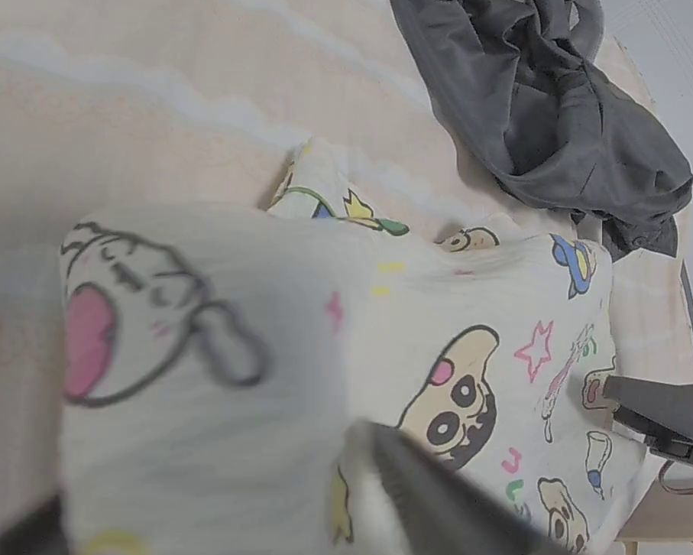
**Question:** I'd like to know which is nearer the camera: the spot at (x=227, y=171) or the spot at (x=613, y=159). Answer in JSON.
**Answer:** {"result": "spot at (x=227, y=171)"}

**Question:** How far is the spot at (x=613, y=159) located from the spot at (x=227, y=171) (mm)? No need to be exact. Answer in JSON.
**Answer:** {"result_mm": 264}

**Question:** What is the depth value of the spot at (x=302, y=21) (mm)? No need to be exact. Answer in JSON.
**Answer:** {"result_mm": 184}

**Question:** Of the spot at (x=559, y=102) and the spot at (x=300, y=30), which lies nearer to the camera? Answer in JSON.
**Answer:** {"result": "spot at (x=300, y=30)"}

**Question:** Depth check: which is nearer the camera, the spot at (x=46, y=39) or the spot at (x=340, y=148)? Answer in JSON.
**Answer:** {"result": "spot at (x=46, y=39)"}

**Question:** Give an estimate of the distance between the spot at (x=302, y=21) and the spot at (x=340, y=148). [mm] No need to be exact. Answer in JSON.
**Answer:** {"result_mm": 78}

